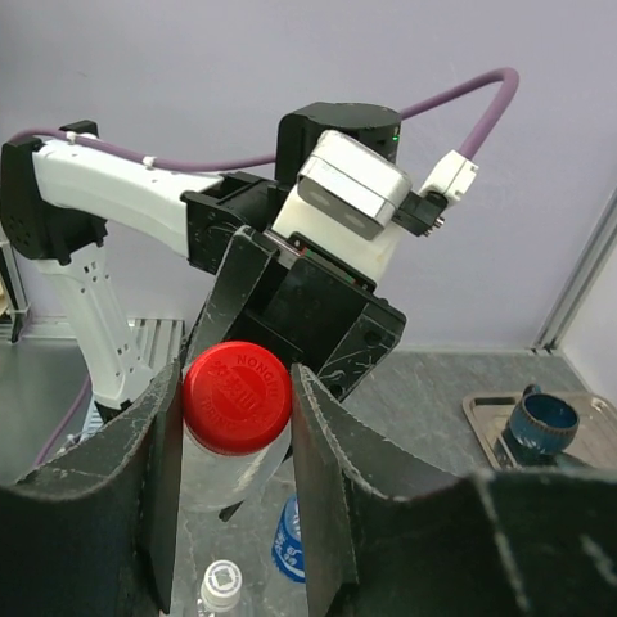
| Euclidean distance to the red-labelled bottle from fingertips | 13 mm |
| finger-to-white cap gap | 302 mm |
